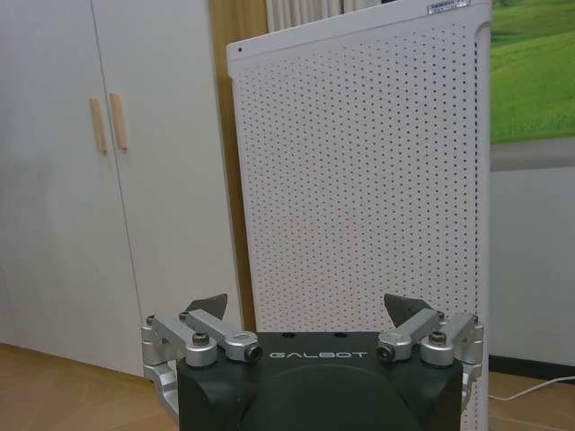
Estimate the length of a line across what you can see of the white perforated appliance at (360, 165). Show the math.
Actual size: about 53.6 cm
Edges: (241, 166), (488, 164)
Size in pixels = sqrt((488 - 241)^2 + (166 - 164)^2) = 247 px
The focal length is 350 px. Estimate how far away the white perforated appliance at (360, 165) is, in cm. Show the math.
Distance = focal length * actual size / size in pixels = 350 * 53.6 / 247 = 76.0 cm
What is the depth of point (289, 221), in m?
0.84
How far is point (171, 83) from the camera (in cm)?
94.3
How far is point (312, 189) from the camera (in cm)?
80.7
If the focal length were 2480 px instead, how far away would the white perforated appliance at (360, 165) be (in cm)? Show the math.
Distance = focal length * actual size / size in pixels = 2480 * 53.6 / 247 = 538.2 cm
